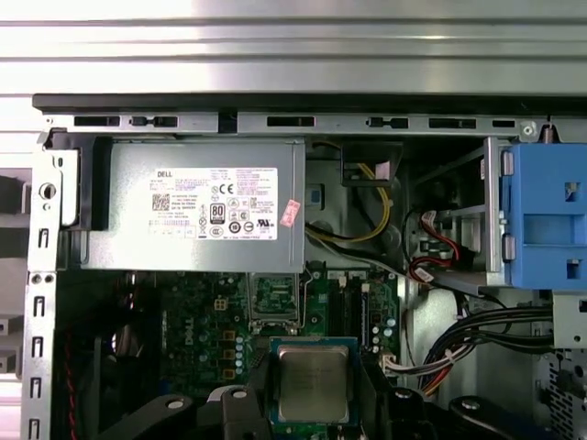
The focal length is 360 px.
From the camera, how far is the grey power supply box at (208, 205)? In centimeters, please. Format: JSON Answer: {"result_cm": 21.4}
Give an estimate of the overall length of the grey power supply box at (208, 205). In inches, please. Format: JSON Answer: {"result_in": 4.5}
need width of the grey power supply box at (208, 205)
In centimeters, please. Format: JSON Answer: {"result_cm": 7.7}
